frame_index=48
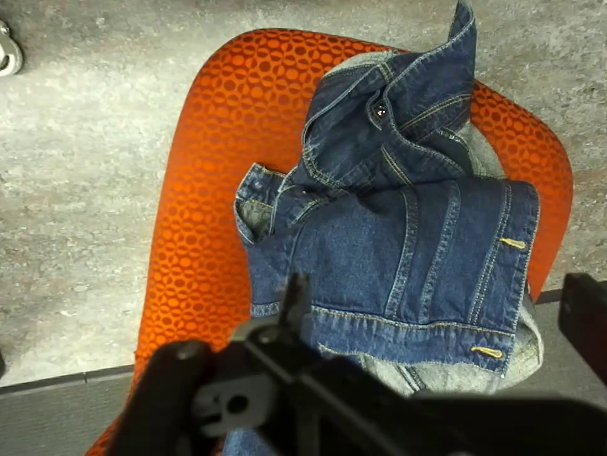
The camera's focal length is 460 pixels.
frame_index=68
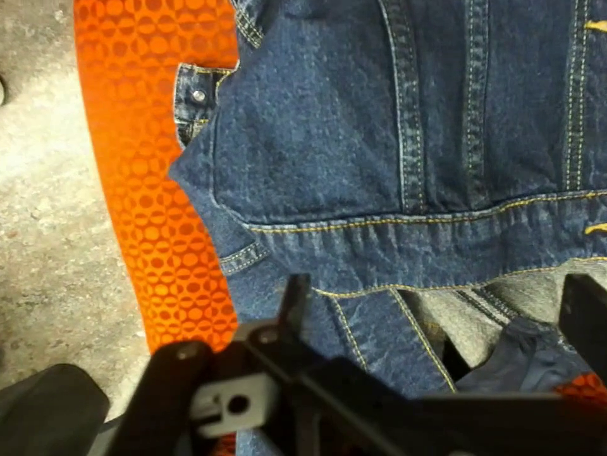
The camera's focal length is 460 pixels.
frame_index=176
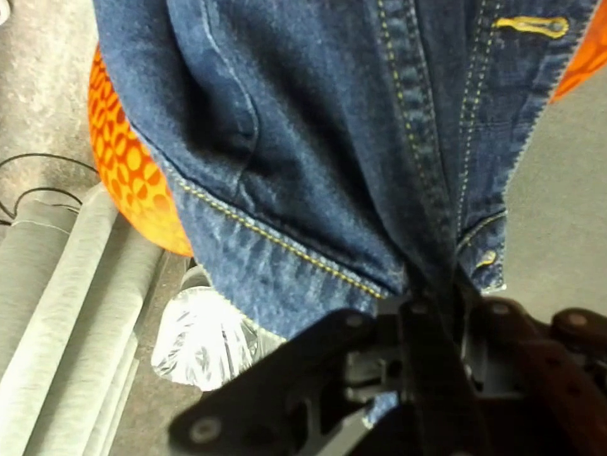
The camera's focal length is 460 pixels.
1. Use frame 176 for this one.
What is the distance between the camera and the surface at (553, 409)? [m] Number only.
0.079
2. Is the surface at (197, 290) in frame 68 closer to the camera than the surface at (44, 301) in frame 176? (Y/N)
Y
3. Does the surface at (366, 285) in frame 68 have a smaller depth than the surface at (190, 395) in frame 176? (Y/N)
Y
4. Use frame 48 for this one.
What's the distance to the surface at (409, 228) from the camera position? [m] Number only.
0.404
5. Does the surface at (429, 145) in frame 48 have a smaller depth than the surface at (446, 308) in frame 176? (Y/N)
N
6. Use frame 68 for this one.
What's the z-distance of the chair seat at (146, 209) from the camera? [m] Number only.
0.423
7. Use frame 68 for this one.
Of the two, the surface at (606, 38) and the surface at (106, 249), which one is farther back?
surface at (106, 249)
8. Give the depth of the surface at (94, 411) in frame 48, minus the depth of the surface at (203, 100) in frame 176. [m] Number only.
1.122
